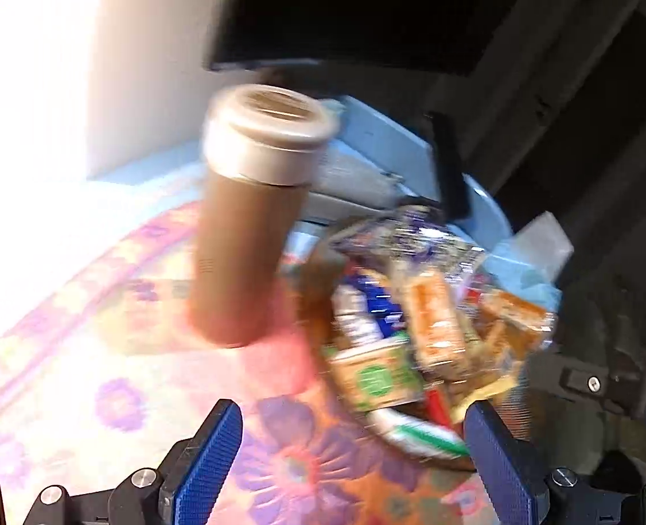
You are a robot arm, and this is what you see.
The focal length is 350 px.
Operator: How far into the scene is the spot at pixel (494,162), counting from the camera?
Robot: Estimated at 1723 mm.
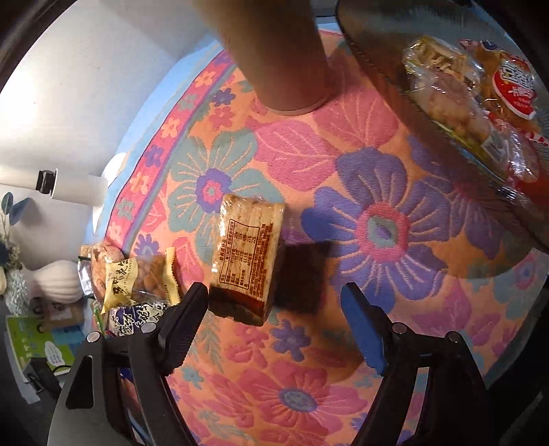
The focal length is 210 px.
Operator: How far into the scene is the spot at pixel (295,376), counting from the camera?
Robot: Estimated at 149 mm.
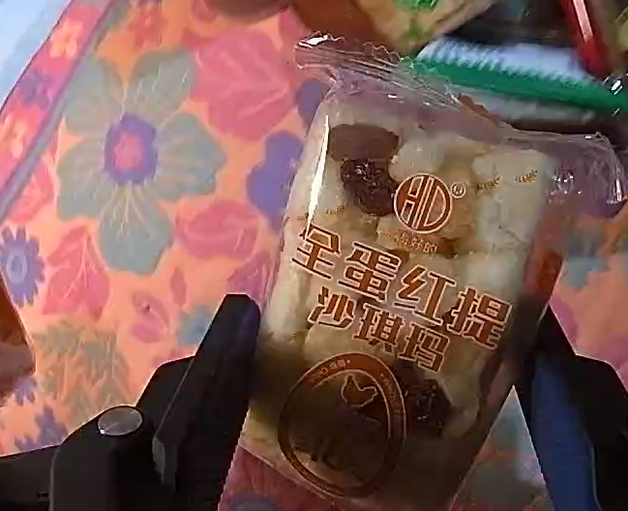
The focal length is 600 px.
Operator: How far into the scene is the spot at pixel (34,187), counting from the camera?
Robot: Estimated at 359 mm.
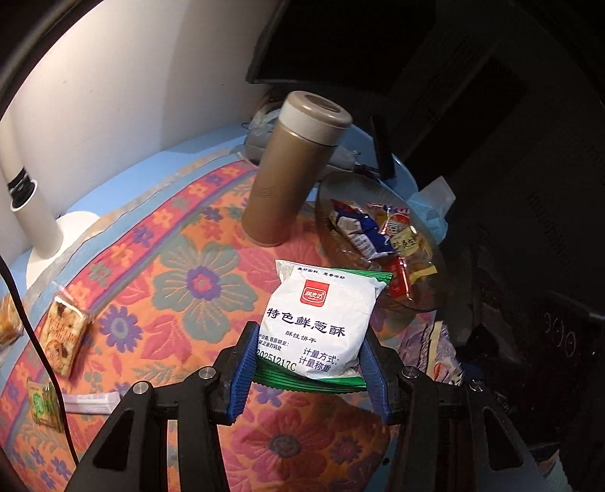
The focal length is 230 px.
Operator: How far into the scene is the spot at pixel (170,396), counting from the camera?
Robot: Estimated at 63 mm.
